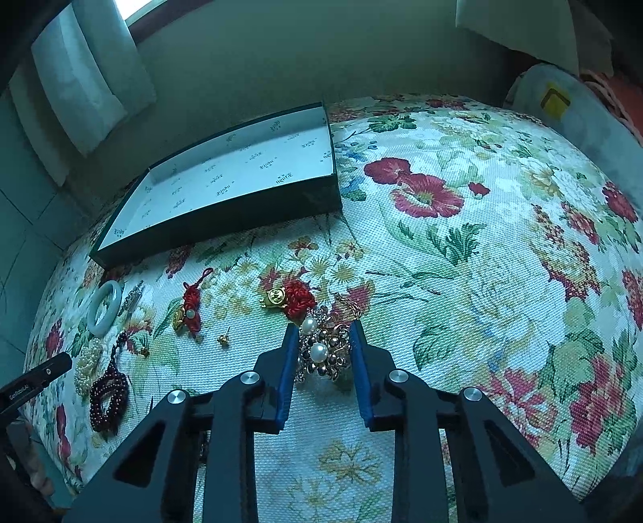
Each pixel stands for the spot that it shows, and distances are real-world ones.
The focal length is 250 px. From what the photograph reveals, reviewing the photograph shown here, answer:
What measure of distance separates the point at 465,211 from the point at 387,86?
49.3 centimetres

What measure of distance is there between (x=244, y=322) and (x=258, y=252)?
0.197 feet

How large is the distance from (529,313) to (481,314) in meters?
0.037

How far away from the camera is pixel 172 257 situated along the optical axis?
0.707 feet

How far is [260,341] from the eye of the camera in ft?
0.477

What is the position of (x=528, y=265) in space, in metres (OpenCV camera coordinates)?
(0.145, -0.003, 0.132)

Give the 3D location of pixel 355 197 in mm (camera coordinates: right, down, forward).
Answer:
(26, -61, 204)

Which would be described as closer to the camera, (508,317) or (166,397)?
(166,397)

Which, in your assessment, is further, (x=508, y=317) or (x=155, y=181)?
(x=155, y=181)

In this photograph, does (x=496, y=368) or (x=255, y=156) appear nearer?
(x=496, y=368)

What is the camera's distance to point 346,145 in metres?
0.266

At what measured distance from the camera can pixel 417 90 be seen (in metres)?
0.462

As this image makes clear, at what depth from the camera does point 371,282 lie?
0.505 feet

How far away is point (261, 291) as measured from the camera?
0.167 meters

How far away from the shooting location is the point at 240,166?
28.9 centimetres

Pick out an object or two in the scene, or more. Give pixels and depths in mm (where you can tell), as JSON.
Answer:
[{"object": "open dark green box", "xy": [225, 181], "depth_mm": 273}, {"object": "cloth", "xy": [462, 282], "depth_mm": 139}, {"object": "pearl-and-metal brooch", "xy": [322, 350], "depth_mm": 114}, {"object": "small gold stud", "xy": [223, 340], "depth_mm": 146}, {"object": "cushion", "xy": [571, 117]}]

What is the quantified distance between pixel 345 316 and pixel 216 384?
9.2cm

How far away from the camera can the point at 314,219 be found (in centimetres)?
19.8
